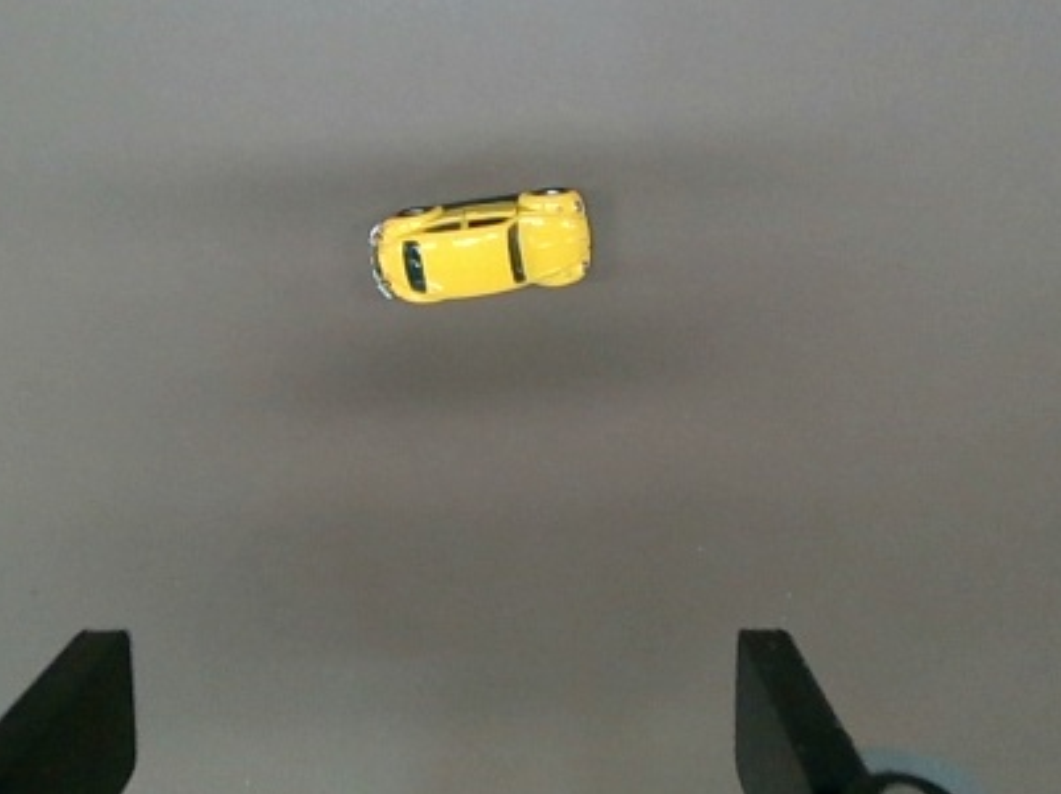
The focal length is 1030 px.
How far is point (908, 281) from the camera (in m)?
0.536
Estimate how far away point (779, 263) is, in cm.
53.3
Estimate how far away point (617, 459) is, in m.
0.561
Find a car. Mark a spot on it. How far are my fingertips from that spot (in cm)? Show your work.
Where the fingertips would meet: pixel (438, 648), depth ≈ 16.4 cm
Car: pixel (485, 247), depth ≈ 49.3 cm
Forward = object depth − fingertip depth = 49.3 − 16.4 = 32.9 cm
Right of the fingertips ≈ 0.2 cm
Down from the fingertips ≈ -6.8 cm
Straight-line distance = √(forward² + right² + down²) = √(32.9² + 0.2² + (-6.8)²) = 33.6 cm
